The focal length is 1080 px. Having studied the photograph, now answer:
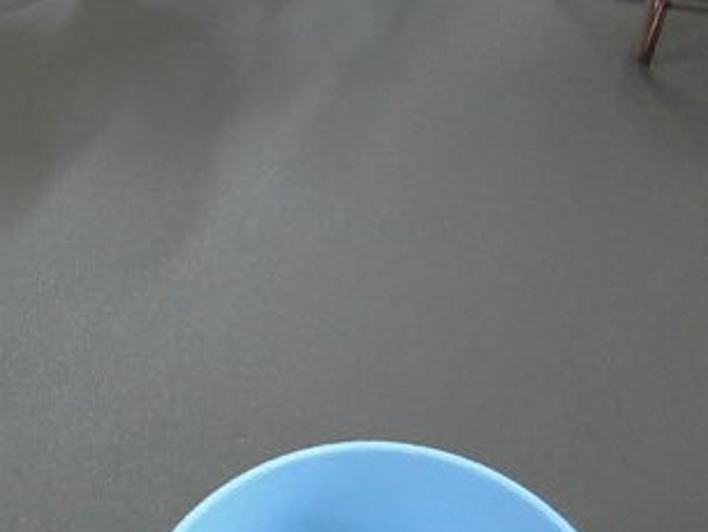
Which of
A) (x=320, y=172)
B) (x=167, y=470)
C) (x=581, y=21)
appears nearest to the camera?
(x=167, y=470)

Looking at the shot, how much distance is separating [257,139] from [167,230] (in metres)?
0.05

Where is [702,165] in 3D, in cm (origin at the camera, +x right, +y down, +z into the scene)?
(10.7, -3.1, 34.6)

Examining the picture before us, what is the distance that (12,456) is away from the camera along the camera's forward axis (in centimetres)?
28.1

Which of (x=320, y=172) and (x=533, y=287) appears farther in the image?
(x=320, y=172)

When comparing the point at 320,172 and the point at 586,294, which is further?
the point at 320,172

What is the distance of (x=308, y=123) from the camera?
1.211 ft

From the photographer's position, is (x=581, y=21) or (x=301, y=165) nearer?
(x=301, y=165)

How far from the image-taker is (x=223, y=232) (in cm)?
33.5

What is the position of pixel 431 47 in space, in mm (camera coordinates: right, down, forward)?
(28, -79, 395)

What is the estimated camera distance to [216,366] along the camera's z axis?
0.981 feet

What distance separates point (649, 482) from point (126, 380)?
0.14 meters

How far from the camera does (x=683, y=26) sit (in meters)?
0.40

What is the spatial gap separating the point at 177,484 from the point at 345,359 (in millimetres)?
59

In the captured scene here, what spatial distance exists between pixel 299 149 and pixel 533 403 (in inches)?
4.84

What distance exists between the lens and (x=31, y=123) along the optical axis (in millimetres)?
377

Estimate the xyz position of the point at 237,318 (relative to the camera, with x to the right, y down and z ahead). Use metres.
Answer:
(-0.034, 0.015, 0.311)

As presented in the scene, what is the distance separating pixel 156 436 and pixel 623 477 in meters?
0.12

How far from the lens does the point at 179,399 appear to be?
292 millimetres

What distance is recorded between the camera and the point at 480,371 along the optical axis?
0.969 ft

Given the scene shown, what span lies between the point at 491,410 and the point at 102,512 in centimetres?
10.4

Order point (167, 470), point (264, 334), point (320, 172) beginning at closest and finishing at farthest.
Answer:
point (167, 470) < point (264, 334) < point (320, 172)

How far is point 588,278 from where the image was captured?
316 mm
